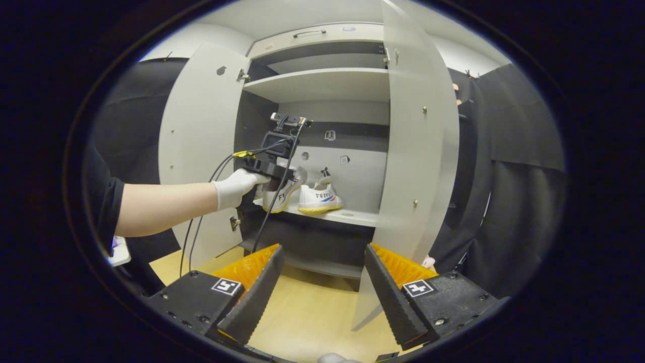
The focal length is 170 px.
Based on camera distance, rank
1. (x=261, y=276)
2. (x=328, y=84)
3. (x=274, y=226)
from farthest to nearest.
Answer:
1. (x=274, y=226)
2. (x=328, y=84)
3. (x=261, y=276)

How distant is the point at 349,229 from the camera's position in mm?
703

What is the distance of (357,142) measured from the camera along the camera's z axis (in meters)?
0.59

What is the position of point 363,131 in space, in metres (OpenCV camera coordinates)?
(0.154, -0.234, 0.577)

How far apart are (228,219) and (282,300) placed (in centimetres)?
35.9

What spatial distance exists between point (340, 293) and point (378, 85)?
2.564 feet

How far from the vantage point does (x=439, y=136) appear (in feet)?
0.33

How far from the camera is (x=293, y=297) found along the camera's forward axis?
0.41 m

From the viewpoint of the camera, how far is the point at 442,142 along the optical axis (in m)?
0.10

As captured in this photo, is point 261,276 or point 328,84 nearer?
point 261,276

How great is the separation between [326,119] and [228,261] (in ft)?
2.63

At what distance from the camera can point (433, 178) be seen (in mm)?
113

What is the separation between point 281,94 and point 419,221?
628 millimetres

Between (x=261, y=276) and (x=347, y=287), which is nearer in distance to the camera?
(x=261, y=276)

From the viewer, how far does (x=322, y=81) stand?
400 mm

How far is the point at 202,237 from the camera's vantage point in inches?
14.04

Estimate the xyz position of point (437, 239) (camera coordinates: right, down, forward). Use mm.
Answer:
(714, 383, 777)

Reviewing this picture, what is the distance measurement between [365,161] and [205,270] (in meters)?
0.83

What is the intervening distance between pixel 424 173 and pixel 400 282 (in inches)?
4.37

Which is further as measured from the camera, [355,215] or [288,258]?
[288,258]

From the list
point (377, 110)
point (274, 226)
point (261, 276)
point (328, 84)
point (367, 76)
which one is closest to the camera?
point (261, 276)

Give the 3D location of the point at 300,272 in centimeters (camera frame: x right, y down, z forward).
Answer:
(-9.3, 38.8, 54.6)

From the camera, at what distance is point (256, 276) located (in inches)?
3.50
